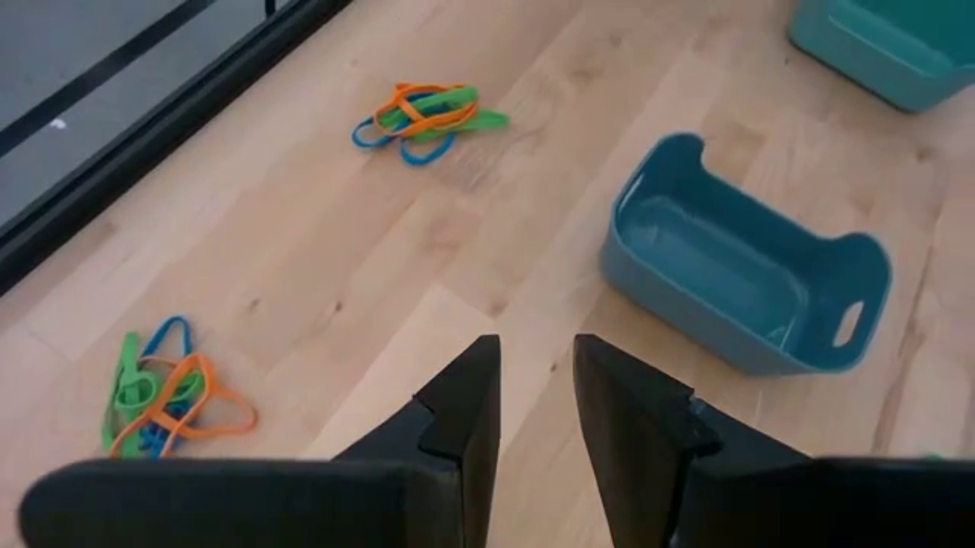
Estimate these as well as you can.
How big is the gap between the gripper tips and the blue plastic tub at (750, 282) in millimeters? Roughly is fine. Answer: 279 millimetres
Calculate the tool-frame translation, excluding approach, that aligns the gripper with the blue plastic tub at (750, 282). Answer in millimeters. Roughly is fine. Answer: right by 165 millimetres and down by 61 millimetres
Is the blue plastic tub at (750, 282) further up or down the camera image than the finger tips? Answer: up
